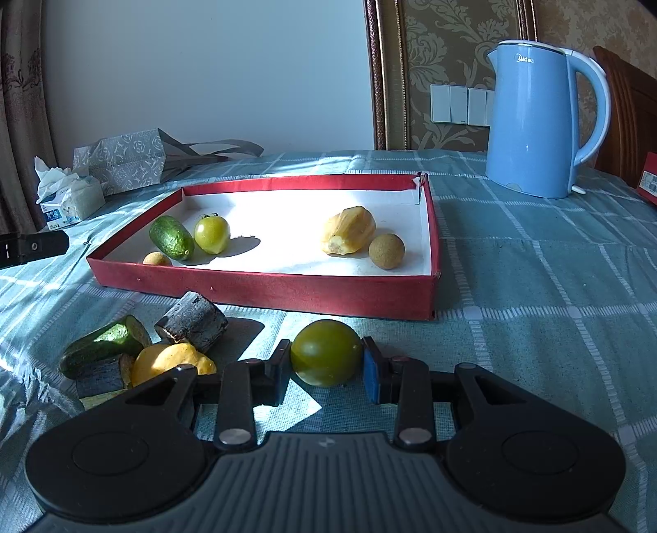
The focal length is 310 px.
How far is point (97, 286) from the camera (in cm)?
25.6
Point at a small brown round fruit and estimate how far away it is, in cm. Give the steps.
Location: (386, 249)
Edge pixels: (368, 251), (404, 251)
Size in pixels = 404 − 368 = 36 px
Real size ≈ 2.7 cm
Distance from the camera = focal length × real size / size in pixels = 310 × 2.7 / 36 = 23.2 cm
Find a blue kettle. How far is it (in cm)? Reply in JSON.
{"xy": [534, 152], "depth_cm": 33.7}
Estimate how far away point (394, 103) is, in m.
0.59
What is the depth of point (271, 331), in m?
0.19
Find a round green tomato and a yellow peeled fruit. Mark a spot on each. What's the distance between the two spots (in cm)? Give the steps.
Round green tomato: pixel (327, 350), depth ≈ 12.3 cm
Yellow peeled fruit: pixel (350, 230), depth ≈ 24.5 cm
Difference across the image ≈ 6.9 cm
Depth difference = 24.5 − 12.3 = 12.2 cm
Straight-line distance = √(difference across the image² + depth difference²) = √(6.9² + 12.2²) = 14.0 cm
